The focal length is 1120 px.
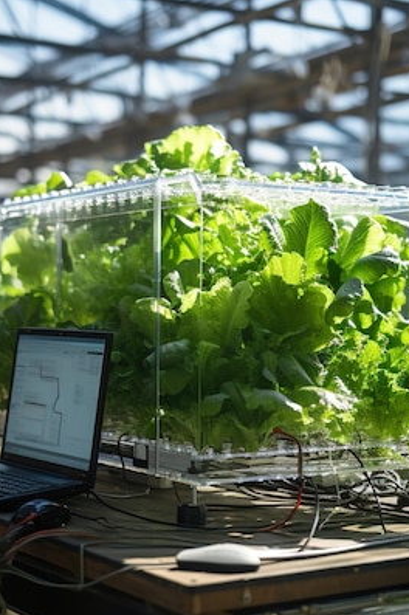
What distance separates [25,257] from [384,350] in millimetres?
981

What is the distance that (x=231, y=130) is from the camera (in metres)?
8.68

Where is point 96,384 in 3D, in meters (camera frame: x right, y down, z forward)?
(-0.19, 0.13, 1.93)

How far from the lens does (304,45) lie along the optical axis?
7511 mm

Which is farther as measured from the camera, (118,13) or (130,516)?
(118,13)

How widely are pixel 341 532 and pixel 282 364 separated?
302mm

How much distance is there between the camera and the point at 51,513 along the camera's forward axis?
168 cm

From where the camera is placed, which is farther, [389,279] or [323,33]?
[323,33]

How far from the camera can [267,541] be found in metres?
1.64

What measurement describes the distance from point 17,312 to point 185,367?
2.32ft

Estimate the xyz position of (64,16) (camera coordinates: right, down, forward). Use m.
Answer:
(-1.10, -2.30, 8.89)

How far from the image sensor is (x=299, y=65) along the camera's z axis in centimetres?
659

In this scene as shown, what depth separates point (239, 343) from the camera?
1.91 m

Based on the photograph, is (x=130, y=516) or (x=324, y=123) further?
(x=324, y=123)

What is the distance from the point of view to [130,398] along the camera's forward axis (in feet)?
6.85

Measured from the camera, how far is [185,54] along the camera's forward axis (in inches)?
309

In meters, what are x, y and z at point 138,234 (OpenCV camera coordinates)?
(-0.13, -0.14, 2.23)

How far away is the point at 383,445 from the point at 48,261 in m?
0.95

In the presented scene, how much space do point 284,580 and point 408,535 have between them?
33 cm

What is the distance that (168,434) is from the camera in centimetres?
197

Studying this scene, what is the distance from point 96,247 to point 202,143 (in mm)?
321

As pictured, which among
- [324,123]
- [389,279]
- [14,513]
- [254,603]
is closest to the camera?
[254,603]

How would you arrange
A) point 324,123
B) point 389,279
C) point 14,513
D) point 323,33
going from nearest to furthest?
point 14,513 < point 389,279 < point 323,33 < point 324,123
